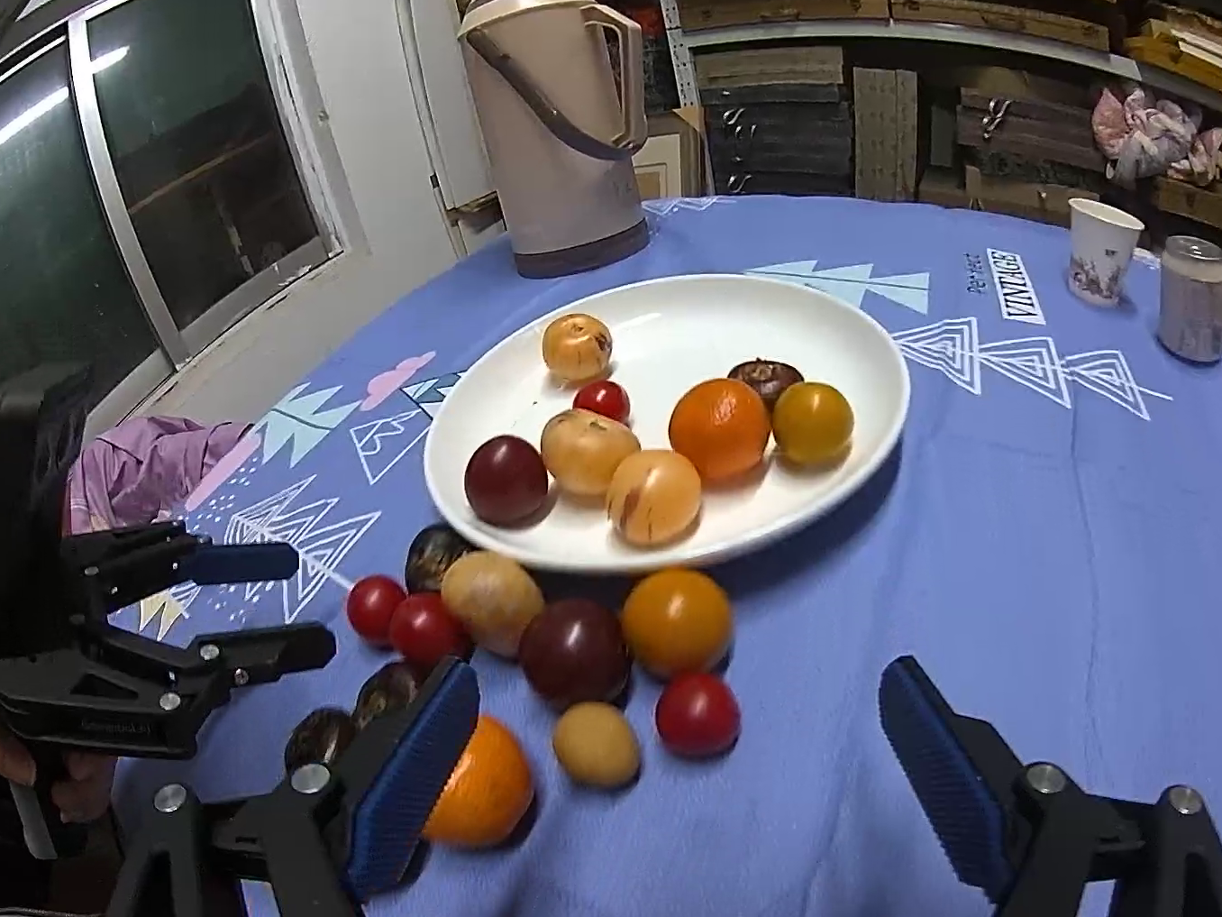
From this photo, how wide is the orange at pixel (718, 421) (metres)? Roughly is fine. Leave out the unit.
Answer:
0.04
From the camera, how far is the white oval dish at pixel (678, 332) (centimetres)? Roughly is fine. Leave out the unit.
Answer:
36
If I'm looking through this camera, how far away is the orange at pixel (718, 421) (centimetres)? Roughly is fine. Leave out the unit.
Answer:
23
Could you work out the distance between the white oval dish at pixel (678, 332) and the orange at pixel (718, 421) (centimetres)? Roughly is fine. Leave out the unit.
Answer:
16
